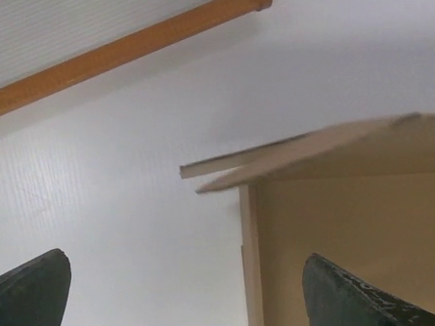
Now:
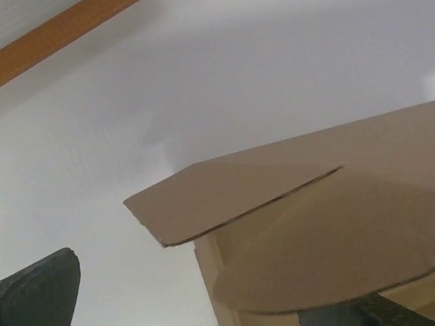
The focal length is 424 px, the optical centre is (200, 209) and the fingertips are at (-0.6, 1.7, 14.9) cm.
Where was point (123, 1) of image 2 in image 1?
[224, 15]
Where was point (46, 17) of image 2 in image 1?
[158, 21]
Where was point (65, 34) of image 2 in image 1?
[168, 36]
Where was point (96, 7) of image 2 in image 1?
[199, 17]
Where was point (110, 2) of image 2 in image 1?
[212, 14]
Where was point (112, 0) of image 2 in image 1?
[214, 13]
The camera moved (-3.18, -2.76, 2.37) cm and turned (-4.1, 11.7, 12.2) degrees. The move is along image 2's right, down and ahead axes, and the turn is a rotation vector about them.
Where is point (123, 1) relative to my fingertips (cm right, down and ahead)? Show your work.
In image 1: (224, 15)
Lens distortion: small
Corrected for the turn = (224, 15) rotated by (4.1, -11.7, -12.2) degrees = (89, -18)
Disparity in x = 89 - 123 = -34 px
Pixels from centre = 89 - 200 = -111 px
Depth = (focal length * move right - pixels from centre * move ahead) / disparity = (424 * (-3.18) - (-111) * 2.37) / (-34) = (-1348.32 - (-263.07)) / (-34) = -1085.25 / (-34) = 31.9 cm
Right of the camera ~ -5.9 cm
Down from the camera ~ -15.8 cm
From the fingertips = (right, down, depth) - fingertips = (-5.9, -15.8, 31.9) - (-0.6, 1.7, 14.9) = (-5.3, -17.5, 17.0) cm
Between the fingers? no
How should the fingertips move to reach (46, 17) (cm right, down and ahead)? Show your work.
In image 1: (158, 21)
Lens distortion: small
Corrected for the turn = (158, 21) rotated by (4.1, -11.7, -12.2) degrees = (18, -4)
Disparity in x = 18 - 46 = -28 px
Pixels from centre = 18 - 200 = -182 px
Depth = (focal length * move right - pixels from centre * move ahead) / disparity = (424 * (-3.18) - (-182) * 2.37) / (-28) = (-1348.32 - (-431.34)) / (-28) = -916.98 / (-28) = 32.7 cm
Right of the camera ~ -12.1 cm
Down from the camera ~ -15.1 cm
From the fingertips = (right, down, depth) - fingertips = (-12.1, -15.1, 32.7) - (-0.6, 1.7, 14.9) = (-11.5, -16.8, 17.8) cm
Between the fingers? no
